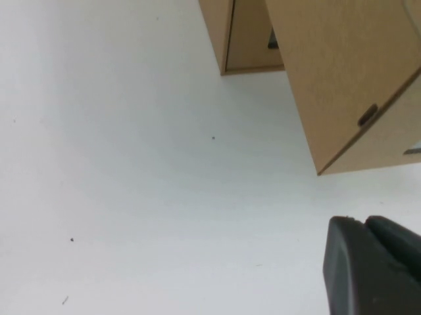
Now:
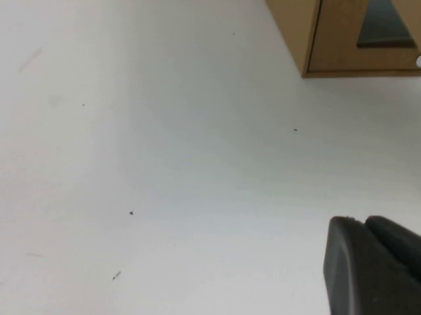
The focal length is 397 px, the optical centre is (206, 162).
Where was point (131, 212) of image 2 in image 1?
[71, 239]
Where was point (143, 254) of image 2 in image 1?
[86, 279]
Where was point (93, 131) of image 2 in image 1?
[25, 150]
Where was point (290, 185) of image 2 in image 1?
[209, 197]
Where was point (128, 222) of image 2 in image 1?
[70, 248]
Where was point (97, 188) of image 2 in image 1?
[37, 214]
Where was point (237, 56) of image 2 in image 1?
[161, 49]
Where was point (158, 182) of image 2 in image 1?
[94, 203]
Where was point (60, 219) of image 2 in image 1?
[8, 250]
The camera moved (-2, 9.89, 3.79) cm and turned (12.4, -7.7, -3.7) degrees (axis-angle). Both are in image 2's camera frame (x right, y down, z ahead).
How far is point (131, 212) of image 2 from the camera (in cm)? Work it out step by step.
Match in image 1: (71, 239)
Lens distortion: small
With the camera's turn undone = (71, 239) rotated by (-12.4, 7.7, 3.7) degrees = (114, 321)
Disparity in y = 321 - 212 = 109 px
Pixels from centre = 321 - 162 = 159 px
Depth = (focal length · move down - pixels from centre · move ahead) / disparity = (397 · 9.89 - 159 · 3.79) / 109 = (3926.33 - 602.61) / 109 = 3323.72 / 109 = 30.5 cm
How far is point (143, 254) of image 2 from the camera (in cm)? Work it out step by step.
Match in image 1: (86, 279)
Lens distortion: small
With the camera's turn undone = (86, 279) rotated by (-12.4, 7.7, 3.7) degrees = (124, 367)
Disparity in y = 367 - 254 = 113 px
Pixels from centre = 367 - 162 = 205 px
Depth = (focal length · move down - pixels from centre · move ahead) / disparity = (397 · 9.89 - 205 · 3.79) / 113 = (3926.33 - 776.95) / 113 = 3149.38 / 113 = 27.9 cm
